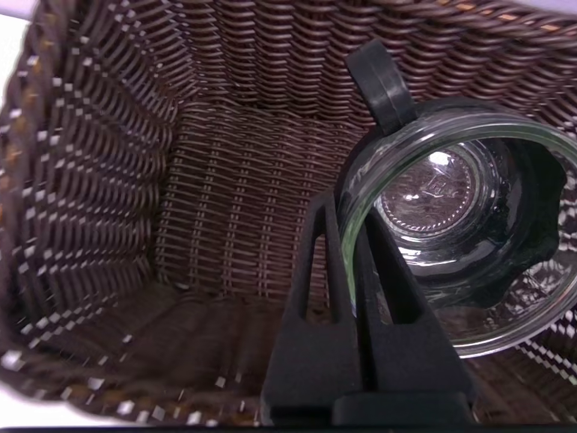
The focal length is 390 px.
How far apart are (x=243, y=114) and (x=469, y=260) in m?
0.184

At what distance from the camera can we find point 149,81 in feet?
0.729

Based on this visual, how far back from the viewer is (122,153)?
0.689 ft

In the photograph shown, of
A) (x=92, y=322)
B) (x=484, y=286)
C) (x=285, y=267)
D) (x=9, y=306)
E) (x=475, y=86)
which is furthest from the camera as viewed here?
(x=285, y=267)

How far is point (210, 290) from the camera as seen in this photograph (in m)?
0.244

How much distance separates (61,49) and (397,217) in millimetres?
150

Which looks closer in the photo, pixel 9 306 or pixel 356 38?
pixel 9 306

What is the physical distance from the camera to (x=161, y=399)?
0.147 metres

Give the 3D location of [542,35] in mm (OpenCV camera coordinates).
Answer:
(116, -83, 170)

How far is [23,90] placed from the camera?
15.6 cm

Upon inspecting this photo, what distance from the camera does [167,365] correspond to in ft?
0.546

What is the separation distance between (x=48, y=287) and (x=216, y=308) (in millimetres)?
87

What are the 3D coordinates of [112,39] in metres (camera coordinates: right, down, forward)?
(-0.083, -0.083, 0.186)

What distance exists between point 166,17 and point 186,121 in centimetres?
7.3

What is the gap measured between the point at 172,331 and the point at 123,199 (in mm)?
76

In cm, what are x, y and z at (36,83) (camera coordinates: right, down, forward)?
(-9.8, -5.2, 15.6)

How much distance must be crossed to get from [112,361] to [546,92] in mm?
253

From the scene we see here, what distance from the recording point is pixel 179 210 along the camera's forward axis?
0.250 m

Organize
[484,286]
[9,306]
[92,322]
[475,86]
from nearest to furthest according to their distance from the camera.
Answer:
[484,286] → [9,306] → [92,322] → [475,86]

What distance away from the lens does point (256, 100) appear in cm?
25.7

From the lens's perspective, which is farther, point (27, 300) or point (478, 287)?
point (27, 300)

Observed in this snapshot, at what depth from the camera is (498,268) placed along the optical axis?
123 mm

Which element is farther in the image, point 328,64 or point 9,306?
point 328,64
